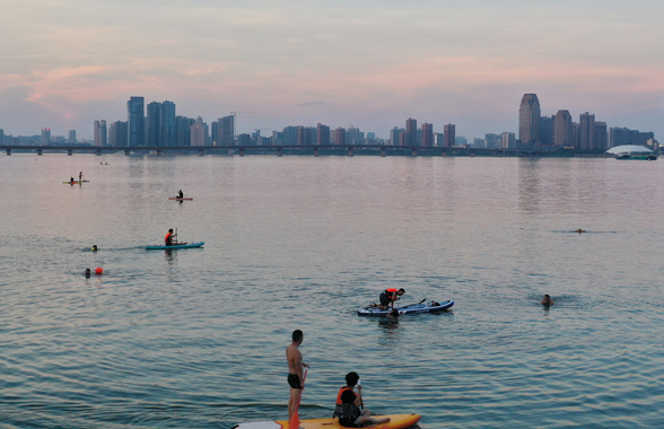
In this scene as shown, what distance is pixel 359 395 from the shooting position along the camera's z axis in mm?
24073

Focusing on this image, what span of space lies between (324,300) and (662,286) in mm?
21888

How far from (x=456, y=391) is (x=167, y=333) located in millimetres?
14548

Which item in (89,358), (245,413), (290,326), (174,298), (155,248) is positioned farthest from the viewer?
(155,248)

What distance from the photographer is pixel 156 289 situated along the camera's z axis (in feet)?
159

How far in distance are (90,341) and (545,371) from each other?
19.0 meters

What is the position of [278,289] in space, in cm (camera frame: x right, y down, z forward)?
(-323, 452, 4820)

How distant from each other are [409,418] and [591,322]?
1828 centimetres

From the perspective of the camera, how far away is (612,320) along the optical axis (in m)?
40.0

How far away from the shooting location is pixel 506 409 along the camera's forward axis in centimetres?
2601

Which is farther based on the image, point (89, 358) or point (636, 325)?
point (636, 325)

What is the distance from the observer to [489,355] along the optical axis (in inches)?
1296

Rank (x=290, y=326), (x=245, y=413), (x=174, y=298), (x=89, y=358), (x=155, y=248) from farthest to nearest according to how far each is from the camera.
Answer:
1. (x=155, y=248)
2. (x=174, y=298)
3. (x=290, y=326)
4. (x=89, y=358)
5. (x=245, y=413)

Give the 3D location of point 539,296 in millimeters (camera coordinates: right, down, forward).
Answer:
(11824, 4692, 46099)

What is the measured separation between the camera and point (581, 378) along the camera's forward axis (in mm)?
29682

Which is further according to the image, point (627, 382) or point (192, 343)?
point (192, 343)

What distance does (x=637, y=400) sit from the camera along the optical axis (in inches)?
1071

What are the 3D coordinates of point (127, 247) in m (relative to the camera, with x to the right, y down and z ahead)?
(-17.38, 2.84, 67.90)

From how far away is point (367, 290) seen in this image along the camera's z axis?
4747 cm

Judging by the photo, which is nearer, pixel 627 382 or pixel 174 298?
pixel 627 382

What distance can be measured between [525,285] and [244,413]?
28828mm

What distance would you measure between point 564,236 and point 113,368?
5732 cm

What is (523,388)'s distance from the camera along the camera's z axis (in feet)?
92.5
